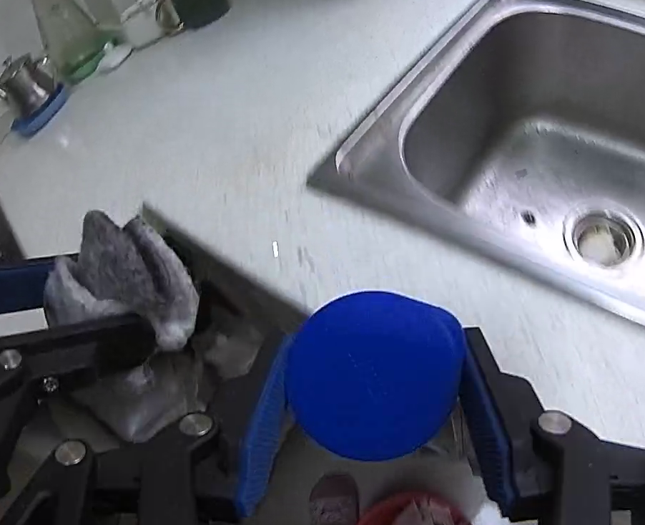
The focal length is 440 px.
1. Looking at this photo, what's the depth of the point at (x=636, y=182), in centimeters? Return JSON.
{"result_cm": 48.1}
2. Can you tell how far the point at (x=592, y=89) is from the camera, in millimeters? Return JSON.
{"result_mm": 476}
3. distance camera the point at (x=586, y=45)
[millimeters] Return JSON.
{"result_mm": 434}
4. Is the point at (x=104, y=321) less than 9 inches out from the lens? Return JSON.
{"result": true}
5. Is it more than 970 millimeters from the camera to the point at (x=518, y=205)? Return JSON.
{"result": false}
